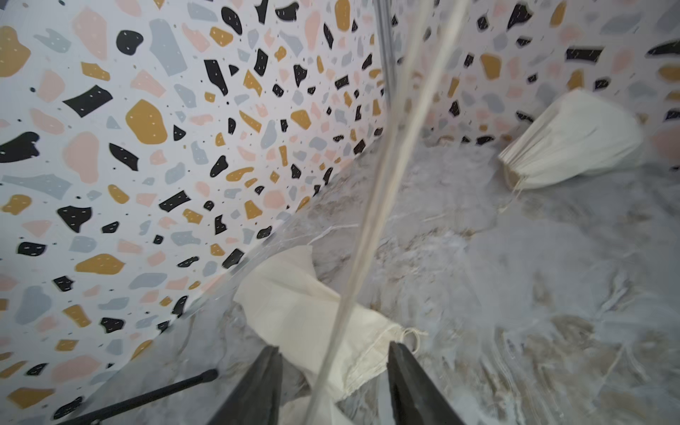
hmm, the pale drawstring at pixel <407, 331>... left of my hand or right?
Right.

What is the depth gap between the gripper fingertips and the pale drawstring at pixel <407, 331>, along the approach direction only? Answer in millimeters. A rough figure will do. Say it as you would aloud.
Two hundred eight millimetres.

